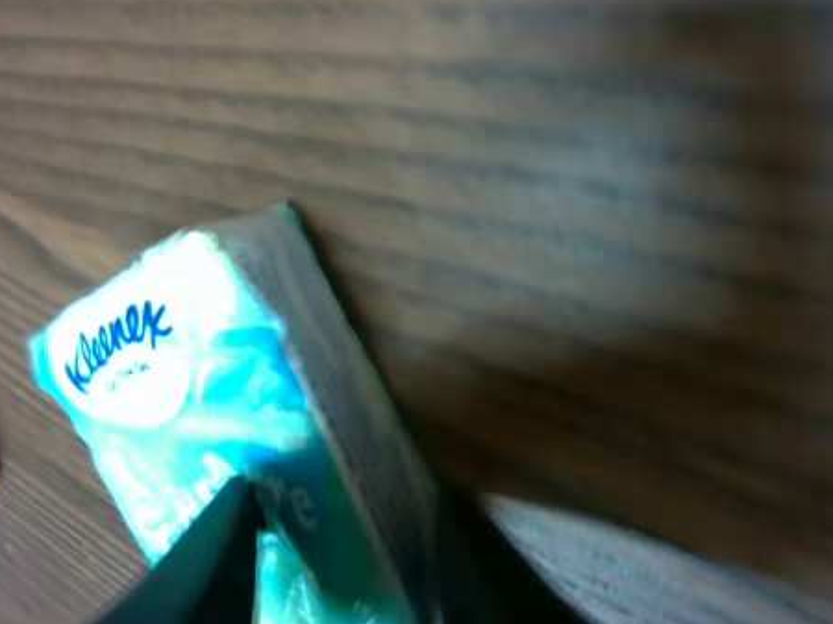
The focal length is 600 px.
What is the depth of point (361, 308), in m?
0.11
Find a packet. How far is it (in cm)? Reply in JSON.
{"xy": [204, 367], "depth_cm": 8.4}
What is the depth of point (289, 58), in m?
0.10
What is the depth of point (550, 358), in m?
0.09
